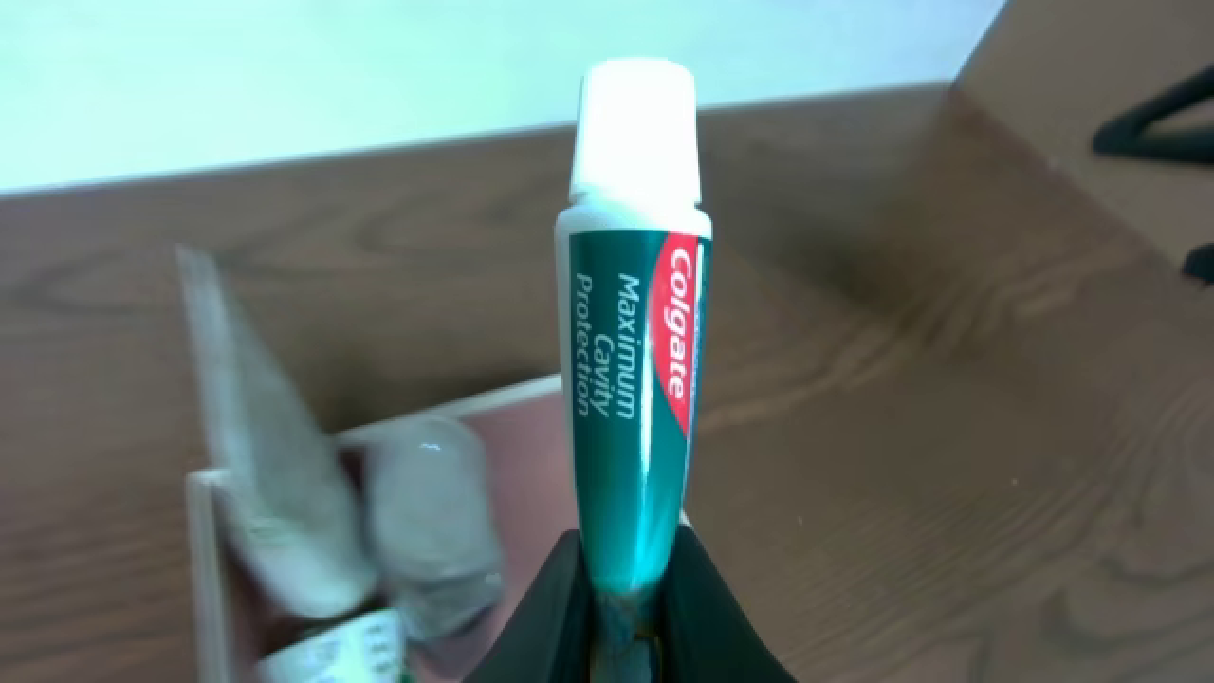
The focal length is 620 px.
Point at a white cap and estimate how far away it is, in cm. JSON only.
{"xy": [634, 152], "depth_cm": 8.0}
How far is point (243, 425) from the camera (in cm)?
17.2
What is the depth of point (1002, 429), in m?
0.468
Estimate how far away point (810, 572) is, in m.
0.371
